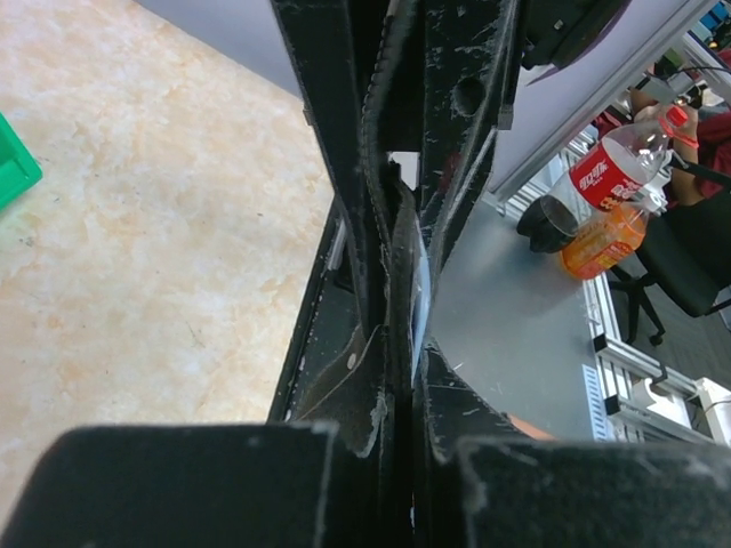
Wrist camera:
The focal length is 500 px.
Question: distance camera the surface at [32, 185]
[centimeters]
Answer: 49.0 centimeters

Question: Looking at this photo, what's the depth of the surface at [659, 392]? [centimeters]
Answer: 86.4 centimeters

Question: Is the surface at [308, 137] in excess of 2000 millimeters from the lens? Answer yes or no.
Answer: no

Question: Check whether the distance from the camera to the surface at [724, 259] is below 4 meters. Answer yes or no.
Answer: yes

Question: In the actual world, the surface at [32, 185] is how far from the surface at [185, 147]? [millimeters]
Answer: 194 millimeters

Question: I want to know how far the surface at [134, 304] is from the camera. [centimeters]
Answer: 50.0 centimeters

